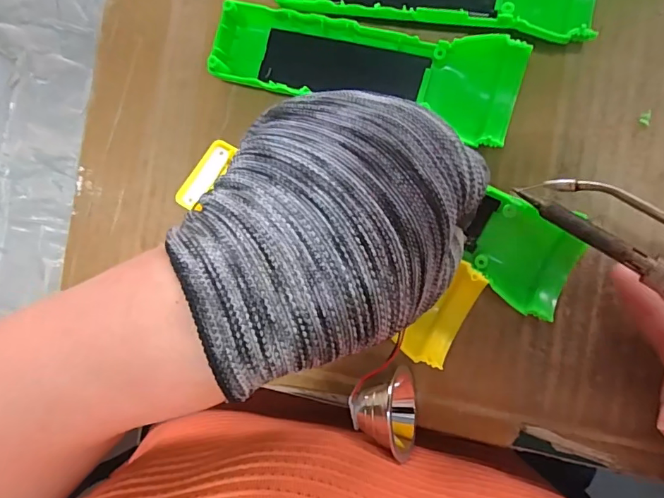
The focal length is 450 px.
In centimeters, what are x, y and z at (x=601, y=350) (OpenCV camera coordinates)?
(13.6, 5.1, 22.8)

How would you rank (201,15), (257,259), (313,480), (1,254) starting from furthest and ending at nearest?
(1,254), (201,15), (313,480), (257,259)

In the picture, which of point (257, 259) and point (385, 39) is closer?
point (257, 259)

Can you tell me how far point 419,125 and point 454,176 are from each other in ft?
0.066

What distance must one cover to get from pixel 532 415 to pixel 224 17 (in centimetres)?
26.9

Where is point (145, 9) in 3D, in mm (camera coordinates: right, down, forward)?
(-113, -146, 274)

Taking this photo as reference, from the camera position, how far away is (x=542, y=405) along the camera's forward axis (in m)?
0.235

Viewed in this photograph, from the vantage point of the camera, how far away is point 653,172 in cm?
22.3

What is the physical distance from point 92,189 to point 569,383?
29.2 centimetres

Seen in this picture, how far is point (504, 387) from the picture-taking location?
0.782ft

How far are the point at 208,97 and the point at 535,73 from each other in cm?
18.5

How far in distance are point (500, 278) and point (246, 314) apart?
0.145m

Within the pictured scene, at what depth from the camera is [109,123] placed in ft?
0.916

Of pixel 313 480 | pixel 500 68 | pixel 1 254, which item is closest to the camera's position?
pixel 313 480

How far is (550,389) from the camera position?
0.765 ft

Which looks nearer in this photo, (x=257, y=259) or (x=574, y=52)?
(x=257, y=259)

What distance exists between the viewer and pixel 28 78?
29.4cm

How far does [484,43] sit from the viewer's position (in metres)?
0.214

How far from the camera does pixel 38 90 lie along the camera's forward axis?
293mm

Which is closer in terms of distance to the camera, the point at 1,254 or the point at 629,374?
the point at 629,374

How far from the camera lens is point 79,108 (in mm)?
287

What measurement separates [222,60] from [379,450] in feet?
0.726

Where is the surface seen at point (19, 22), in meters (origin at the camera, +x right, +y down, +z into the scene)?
(-0.205, -0.149, 0.298)
